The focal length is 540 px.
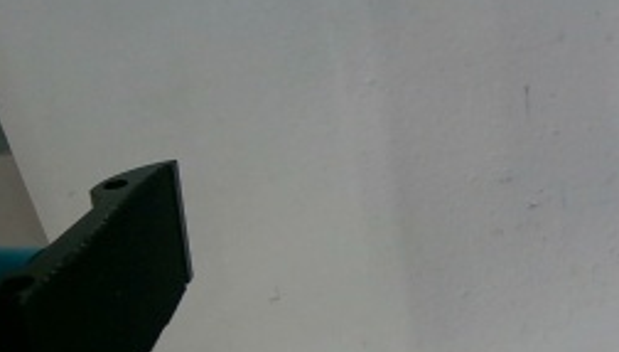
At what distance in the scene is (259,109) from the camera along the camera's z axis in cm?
24.8

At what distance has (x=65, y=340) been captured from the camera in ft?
0.23

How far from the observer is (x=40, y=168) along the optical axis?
265 millimetres

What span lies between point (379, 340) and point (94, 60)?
0.638 ft

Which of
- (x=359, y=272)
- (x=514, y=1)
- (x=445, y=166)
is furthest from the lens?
(x=359, y=272)

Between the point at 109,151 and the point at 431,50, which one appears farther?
the point at 109,151

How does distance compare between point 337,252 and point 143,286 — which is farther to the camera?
point 337,252

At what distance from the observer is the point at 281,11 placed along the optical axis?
232mm

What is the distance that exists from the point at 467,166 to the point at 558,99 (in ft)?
0.17

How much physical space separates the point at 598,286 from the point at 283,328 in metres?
0.17

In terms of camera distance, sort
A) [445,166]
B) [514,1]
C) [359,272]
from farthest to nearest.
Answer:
[359,272]
[445,166]
[514,1]

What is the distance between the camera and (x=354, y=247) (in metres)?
0.27

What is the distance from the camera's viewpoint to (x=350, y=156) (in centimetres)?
25.2

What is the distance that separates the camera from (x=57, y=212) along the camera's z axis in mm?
272

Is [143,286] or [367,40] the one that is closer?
[143,286]

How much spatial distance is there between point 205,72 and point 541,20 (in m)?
0.15

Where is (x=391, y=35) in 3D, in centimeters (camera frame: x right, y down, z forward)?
(3.7, -6.2, 23.2)

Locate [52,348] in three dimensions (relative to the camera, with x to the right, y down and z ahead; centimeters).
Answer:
(-3.0, 2.0, 6.8)

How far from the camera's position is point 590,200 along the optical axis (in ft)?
0.82

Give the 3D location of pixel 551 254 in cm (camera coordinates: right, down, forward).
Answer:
(12.3, 4.0, 26.1)

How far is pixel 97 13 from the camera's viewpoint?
0.785ft

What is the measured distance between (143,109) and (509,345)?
0.22 metres

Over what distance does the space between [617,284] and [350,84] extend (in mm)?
174
